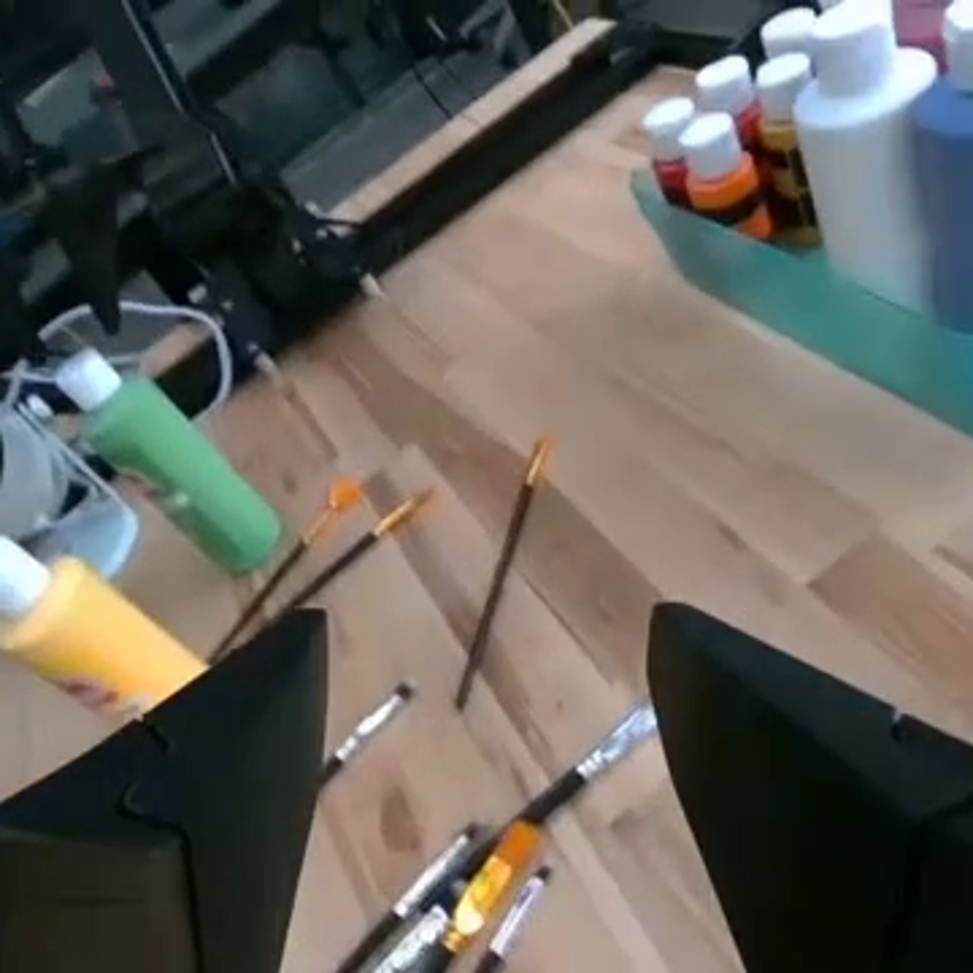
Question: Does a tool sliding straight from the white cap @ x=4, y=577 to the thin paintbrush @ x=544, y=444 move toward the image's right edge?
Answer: Yes.

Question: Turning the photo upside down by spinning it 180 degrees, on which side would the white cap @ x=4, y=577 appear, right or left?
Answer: Right.

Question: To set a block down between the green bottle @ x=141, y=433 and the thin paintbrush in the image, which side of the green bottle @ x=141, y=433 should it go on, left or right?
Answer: Right.

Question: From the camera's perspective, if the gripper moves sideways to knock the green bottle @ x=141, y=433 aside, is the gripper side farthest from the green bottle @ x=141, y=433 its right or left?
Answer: Right.

